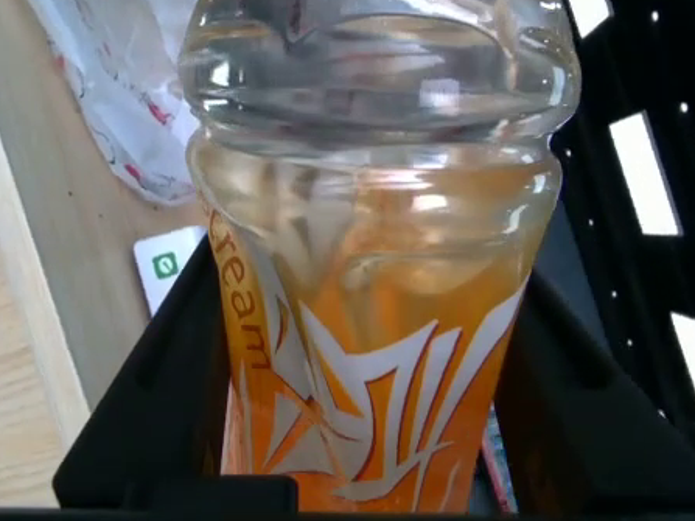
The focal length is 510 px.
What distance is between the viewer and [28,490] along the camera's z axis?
0.817 feet

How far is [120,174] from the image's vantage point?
1.266ft

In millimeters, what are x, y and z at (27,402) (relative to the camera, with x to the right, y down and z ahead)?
(-164, 72, 250)

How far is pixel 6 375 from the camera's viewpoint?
25.0 centimetres

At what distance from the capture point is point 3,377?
250 millimetres

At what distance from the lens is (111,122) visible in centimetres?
36.3

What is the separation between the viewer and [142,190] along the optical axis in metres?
0.414

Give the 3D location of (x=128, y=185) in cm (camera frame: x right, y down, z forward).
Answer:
(-17.7, -6.0, 40.0)

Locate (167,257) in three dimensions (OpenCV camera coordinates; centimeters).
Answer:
(-13.1, -0.2, 36.2)

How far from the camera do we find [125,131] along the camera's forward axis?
37.7cm

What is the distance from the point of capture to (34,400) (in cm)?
25.1

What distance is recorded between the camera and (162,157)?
1.387 ft
